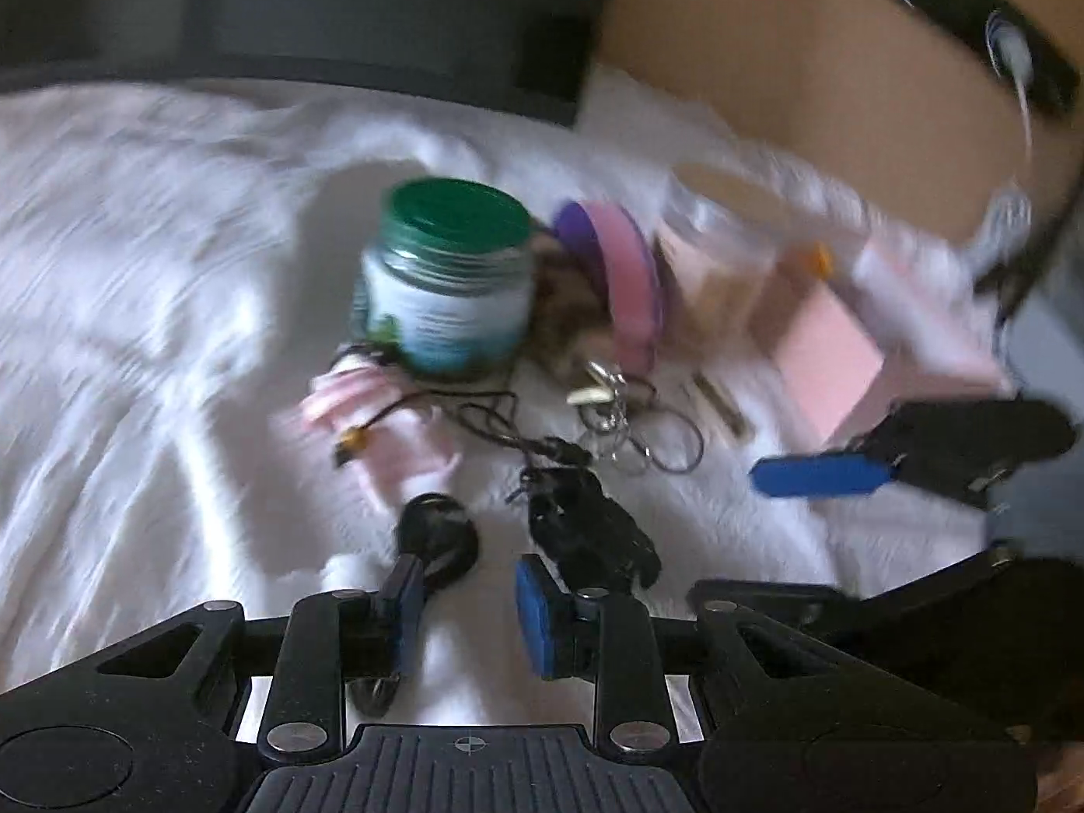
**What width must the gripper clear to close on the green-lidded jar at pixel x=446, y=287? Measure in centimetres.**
I'd estimate 7.3 cm.

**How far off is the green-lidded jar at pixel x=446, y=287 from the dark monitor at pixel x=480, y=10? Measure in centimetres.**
About 21.3 cm apart.

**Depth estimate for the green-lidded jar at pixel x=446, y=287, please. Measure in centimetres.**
Close to 22.6 cm.

